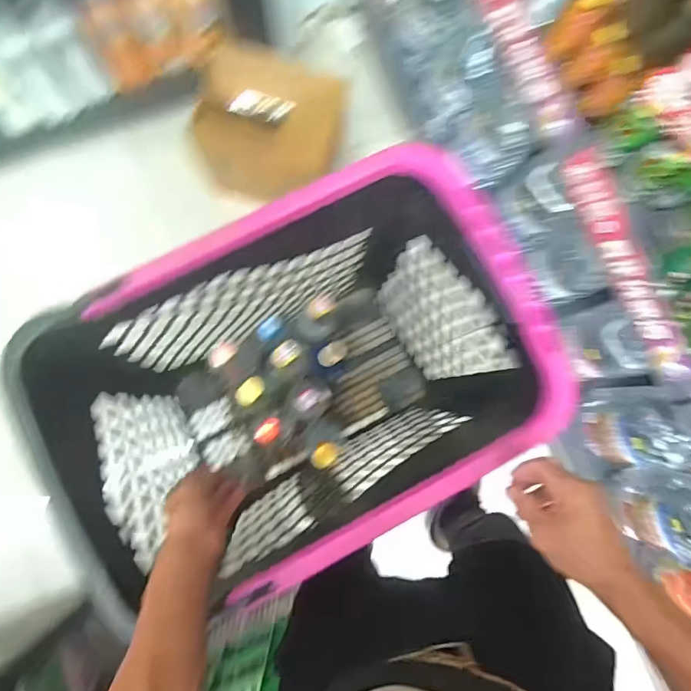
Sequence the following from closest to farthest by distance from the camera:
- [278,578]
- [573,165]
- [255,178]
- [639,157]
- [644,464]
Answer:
1. [278,578]
2. [639,157]
3. [573,165]
4. [644,464]
5. [255,178]

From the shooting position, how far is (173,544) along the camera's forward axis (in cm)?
44.6

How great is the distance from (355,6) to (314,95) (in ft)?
0.862

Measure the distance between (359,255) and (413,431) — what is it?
0.303m

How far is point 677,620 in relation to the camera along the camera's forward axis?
0.344 meters

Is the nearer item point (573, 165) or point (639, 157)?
point (639, 157)

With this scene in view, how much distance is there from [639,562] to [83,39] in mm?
1689

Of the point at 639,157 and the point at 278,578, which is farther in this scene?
the point at 639,157

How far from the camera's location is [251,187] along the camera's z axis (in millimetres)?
1169

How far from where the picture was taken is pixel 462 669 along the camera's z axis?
14.09 inches

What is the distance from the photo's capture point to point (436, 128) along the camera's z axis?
108.1 centimetres

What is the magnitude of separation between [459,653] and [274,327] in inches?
21.69

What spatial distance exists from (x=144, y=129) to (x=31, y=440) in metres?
1.044

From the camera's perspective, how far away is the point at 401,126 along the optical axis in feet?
4.506

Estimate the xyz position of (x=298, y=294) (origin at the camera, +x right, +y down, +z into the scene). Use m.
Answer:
(-0.081, -0.086, 0.794)

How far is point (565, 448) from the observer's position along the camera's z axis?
115.9 cm

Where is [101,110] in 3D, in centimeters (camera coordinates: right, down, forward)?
(-60.0, -57.6, 114.9)

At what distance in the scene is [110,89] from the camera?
1.113 metres

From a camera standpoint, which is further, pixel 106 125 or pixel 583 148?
pixel 106 125

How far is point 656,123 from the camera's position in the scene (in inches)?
26.88

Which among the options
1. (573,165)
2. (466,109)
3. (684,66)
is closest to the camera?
(684,66)

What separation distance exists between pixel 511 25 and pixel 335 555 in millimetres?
925

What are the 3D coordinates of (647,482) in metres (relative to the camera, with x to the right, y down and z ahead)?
(0.610, 0.278, 0.961)
